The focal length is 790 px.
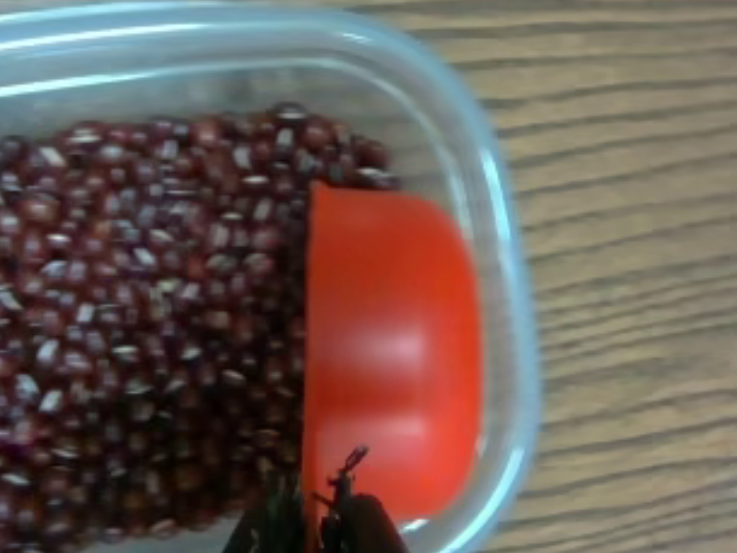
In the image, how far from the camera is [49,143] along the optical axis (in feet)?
0.541

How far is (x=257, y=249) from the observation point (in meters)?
0.183

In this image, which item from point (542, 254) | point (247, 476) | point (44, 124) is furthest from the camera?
point (542, 254)

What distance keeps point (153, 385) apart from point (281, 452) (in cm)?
3.4

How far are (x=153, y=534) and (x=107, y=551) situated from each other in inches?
1.58

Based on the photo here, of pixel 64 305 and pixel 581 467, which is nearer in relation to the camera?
pixel 64 305

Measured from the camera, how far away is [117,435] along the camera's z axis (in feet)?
0.571

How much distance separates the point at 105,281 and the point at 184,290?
18 mm

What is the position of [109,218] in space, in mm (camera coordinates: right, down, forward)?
(-57, -13, 171)

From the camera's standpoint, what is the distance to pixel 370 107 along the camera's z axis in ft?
0.570

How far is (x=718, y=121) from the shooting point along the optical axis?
25.8cm

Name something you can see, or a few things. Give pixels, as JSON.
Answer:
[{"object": "red scoop", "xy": [392, 358]}]

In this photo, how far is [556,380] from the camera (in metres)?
0.242

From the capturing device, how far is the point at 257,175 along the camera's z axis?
0.179 m

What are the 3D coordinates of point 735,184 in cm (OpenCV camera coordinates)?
(12.0, -3.0, 25.9)

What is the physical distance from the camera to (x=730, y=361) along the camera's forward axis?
259 millimetres

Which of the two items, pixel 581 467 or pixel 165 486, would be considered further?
pixel 581 467

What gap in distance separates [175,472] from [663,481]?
0.157m
